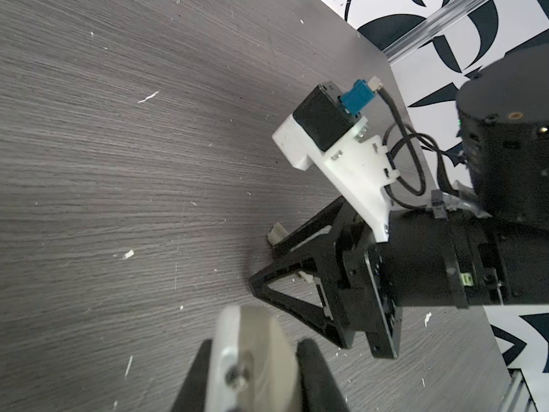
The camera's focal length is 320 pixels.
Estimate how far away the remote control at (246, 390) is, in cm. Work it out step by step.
Real size: about 2.1 cm
Edges: (205, 390), (301, 390)
Size in the image = 301 - 205 = 96 px
Depth = focal length * real size / size in the image = 320 * 2.1 / 96 = 7.0 cm
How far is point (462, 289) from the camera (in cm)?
17.1
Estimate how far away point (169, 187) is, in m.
0.23
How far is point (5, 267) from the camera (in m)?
0.15
